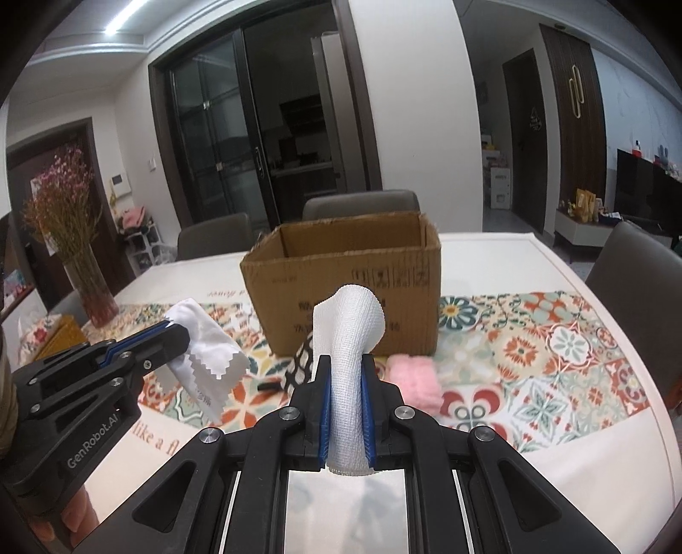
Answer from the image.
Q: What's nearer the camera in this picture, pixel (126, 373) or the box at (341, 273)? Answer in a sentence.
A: Measured from the camera, the closer of pixel (126, 373) and the box at (341, 273) is pixel (126, 373).
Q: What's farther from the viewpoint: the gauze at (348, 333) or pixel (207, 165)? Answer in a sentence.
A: Of the gauze at (348, 333) and pixel (207, 165), the more remote from the camera is pixel (207, 165).
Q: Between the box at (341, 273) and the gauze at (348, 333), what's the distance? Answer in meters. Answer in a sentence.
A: The estimated distance from the gauze at (348, 333) to the box at (341, 273) is 0.17 m.
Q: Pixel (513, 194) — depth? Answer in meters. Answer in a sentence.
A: Seen from the camera, pixel (513, 194) lies at a depth of 2.83 m.
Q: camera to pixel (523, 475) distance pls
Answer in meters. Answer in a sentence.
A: In this image, the depth of pixel (523, 475) is roughly 0.04 m.
